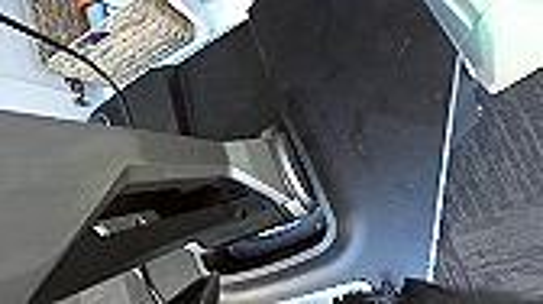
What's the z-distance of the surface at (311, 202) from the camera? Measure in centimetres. 34.8 cm.
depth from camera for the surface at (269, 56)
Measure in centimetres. 45.1 cm.
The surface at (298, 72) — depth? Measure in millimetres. 426 mm.
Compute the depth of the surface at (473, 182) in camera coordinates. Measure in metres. 0.587 m.
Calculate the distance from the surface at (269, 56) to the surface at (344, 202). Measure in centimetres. 25.2 cm.
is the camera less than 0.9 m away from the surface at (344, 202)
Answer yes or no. Yes.
